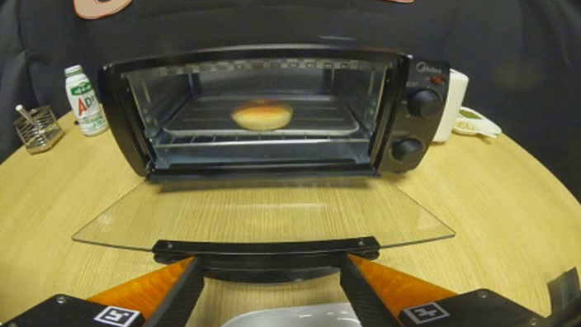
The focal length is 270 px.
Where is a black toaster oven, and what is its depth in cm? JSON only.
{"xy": [413, 111], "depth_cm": 25.1}
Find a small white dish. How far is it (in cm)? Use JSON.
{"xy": [476, 125], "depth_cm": 50.9}
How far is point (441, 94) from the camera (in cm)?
23.7
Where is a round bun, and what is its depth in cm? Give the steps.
Position in the image: (262, 116)
Edge pixels: (231, 115), (292, 115)
Apparent size = 292 − 231 = 61 px
Actual size ≈ 7.2 cm
Distance from the camera = focal length × actual size / apparent size = 270 × 7.2 / 61 = 31.9 cm
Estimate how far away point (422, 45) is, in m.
0.661
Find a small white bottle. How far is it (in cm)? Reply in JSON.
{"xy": [85, 101], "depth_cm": 44.2}
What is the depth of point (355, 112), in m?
0.351
